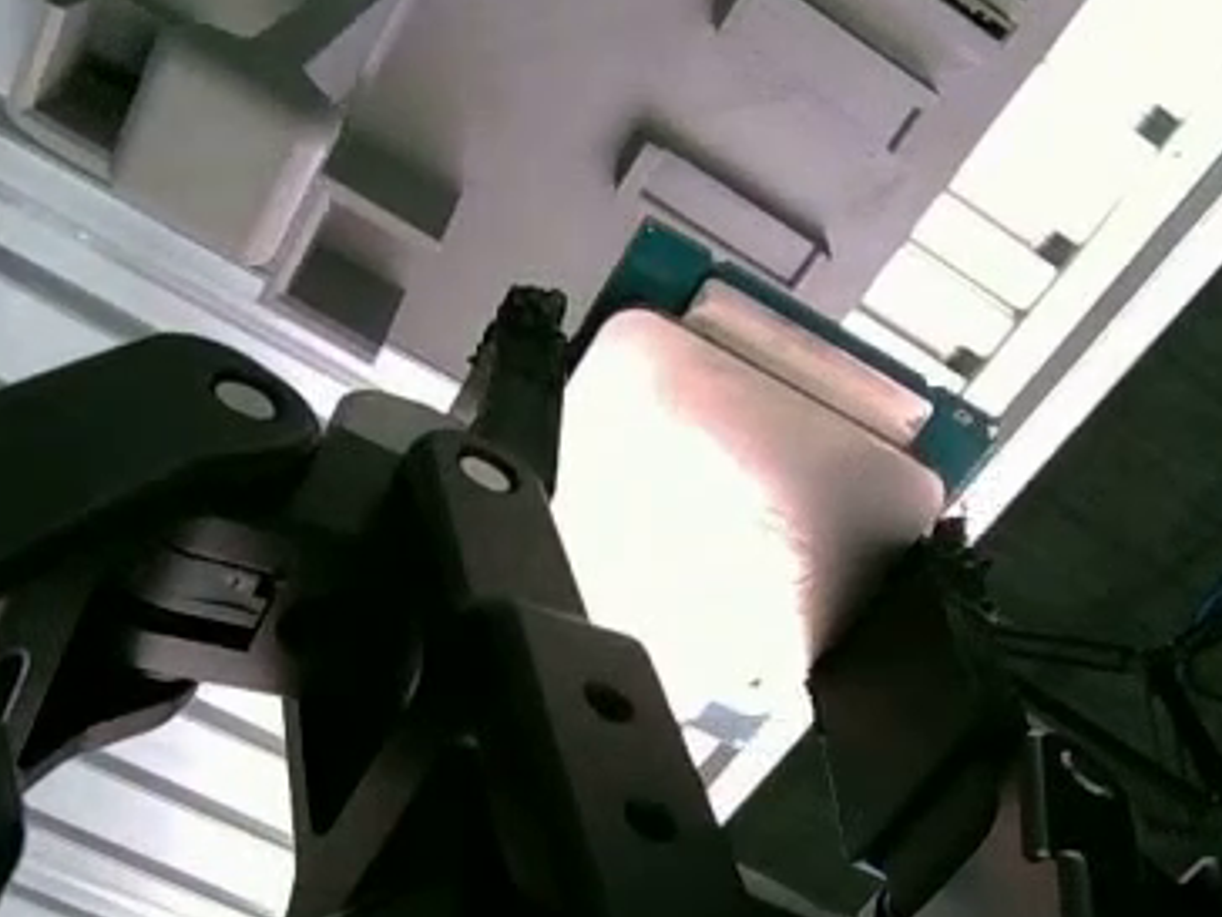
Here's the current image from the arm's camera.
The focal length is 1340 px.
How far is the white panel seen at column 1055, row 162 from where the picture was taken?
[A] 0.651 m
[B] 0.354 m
[B] 0.354 m
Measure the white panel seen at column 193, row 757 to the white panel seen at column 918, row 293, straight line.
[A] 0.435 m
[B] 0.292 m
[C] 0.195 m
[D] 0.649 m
[B] 0.292 m
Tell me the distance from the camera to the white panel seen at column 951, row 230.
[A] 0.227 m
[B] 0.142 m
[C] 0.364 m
[C] 0.364 m
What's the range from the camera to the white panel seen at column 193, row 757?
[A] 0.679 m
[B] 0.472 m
[B] 0.472 m
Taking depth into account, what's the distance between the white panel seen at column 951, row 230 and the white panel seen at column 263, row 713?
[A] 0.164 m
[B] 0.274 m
[B] 0.274 m
